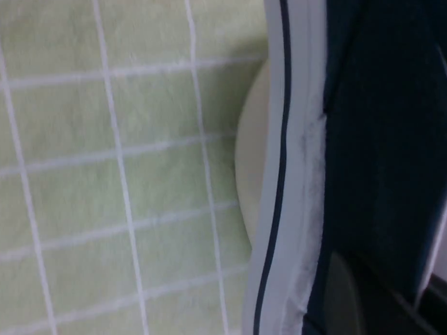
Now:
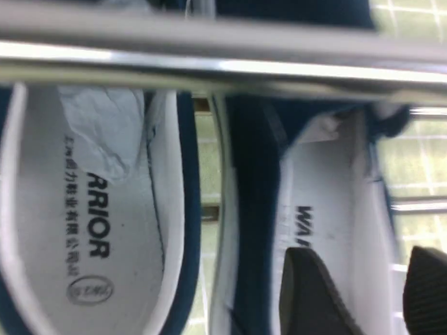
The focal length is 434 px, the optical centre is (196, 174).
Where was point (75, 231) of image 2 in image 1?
out of view
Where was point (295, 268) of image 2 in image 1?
on the gripper
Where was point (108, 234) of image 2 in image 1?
out of view
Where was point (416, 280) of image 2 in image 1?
on the gripper
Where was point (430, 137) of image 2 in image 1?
out of view
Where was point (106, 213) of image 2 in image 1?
out of view
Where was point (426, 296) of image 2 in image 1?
on the gripper
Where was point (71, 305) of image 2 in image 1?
out of view
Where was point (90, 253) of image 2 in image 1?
out of view
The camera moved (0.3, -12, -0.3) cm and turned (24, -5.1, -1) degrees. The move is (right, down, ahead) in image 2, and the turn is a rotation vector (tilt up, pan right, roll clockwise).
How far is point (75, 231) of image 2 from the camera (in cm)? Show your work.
In image 1: out of view, so can't triangulate
Depth ≈ 17.1 cm
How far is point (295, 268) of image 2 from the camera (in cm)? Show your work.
In image 1: it moves with the camera, so can't triangulate
Depth ≈ 10.2 cm
